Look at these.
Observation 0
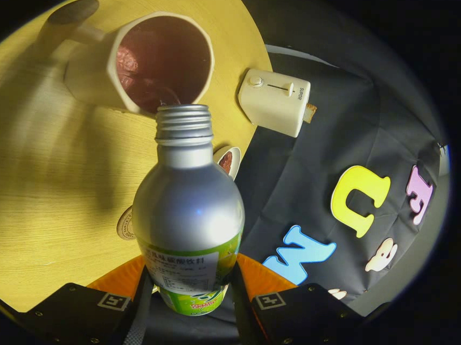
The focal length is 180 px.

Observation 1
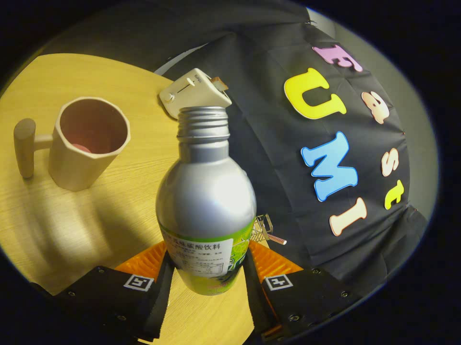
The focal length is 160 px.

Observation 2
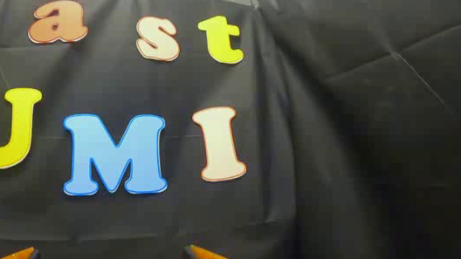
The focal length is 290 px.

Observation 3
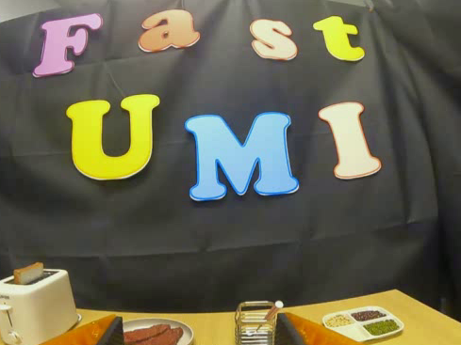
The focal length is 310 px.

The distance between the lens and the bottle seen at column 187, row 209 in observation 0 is 72 millimeters.
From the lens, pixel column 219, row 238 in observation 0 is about 79 millimeters away.
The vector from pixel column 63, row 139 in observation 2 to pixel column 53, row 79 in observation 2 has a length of 239 millimeters.
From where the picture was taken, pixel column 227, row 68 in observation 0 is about 334 millimeters away.
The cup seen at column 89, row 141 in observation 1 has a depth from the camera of 152 millimeters.
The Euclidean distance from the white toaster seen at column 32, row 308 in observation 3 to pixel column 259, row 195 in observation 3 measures 659 millimeters.
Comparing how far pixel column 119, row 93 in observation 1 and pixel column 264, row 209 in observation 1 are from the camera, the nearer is pixel column 119, row 93 in observation 1.
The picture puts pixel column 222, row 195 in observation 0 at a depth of 83 millimeters.
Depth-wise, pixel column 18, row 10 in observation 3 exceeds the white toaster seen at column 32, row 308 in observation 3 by 1030 millimeters.
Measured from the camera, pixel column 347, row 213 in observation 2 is 758 millimeters away.
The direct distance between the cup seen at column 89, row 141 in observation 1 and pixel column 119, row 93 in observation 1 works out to 258 millimeters.
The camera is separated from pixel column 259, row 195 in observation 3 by 861 millimeters.
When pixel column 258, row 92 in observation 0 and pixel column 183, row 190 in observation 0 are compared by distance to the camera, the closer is pixel column 183, row 190 in observation 0.
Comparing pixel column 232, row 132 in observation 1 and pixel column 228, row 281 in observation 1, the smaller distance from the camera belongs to pixel column 228, row 281 in observation 1.
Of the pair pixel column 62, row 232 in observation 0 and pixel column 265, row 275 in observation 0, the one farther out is pixel column 62, row 232 in observation 0.
